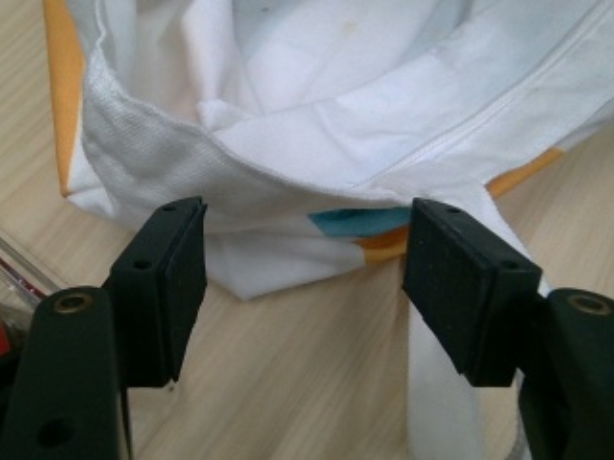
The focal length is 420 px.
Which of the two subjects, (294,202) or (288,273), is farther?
(288,273)

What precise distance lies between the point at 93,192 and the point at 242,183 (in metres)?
0.07

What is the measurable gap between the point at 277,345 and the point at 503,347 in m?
0.10

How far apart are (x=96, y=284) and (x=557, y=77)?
8.26 inches

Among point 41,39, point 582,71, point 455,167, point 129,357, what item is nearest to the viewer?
point 129,357

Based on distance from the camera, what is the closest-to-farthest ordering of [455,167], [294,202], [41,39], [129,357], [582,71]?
[129,357], [294,202], [455,167], [582,71], [41,39]

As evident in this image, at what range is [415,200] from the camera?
0.11 meters

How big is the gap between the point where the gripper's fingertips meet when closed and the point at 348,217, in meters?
0.04

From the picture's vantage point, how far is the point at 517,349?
0.08m

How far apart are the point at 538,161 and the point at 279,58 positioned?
5.23 inches

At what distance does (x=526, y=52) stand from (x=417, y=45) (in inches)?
2.18

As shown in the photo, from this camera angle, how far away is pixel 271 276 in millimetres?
164

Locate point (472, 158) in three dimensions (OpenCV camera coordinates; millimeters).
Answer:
(60, -26, 155)

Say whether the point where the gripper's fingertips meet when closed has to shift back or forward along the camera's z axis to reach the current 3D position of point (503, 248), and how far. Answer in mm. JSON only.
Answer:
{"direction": "back", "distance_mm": 28}

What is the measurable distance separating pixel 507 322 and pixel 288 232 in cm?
9.0

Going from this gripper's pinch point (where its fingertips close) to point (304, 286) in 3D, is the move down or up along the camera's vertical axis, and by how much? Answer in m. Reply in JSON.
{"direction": "down", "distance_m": 0.022}

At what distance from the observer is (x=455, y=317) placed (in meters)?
0.09

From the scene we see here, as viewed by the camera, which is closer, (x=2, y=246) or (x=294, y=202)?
(x=294, y=202)

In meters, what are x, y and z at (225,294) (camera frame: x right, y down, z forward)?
(-0.035, 0.027, 0.175)

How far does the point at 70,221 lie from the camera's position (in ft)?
0.60

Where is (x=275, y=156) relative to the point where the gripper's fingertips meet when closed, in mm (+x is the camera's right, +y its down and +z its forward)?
(-15, -30, 48)

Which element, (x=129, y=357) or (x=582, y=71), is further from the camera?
(x=582, y=71)

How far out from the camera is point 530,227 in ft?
0.62

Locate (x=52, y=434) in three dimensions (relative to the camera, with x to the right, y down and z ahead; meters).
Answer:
(-0.030, 0.025, 0.048)

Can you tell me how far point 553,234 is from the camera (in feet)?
0.62

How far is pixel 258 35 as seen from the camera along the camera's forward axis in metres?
0.22

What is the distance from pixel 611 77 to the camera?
0.544 ft
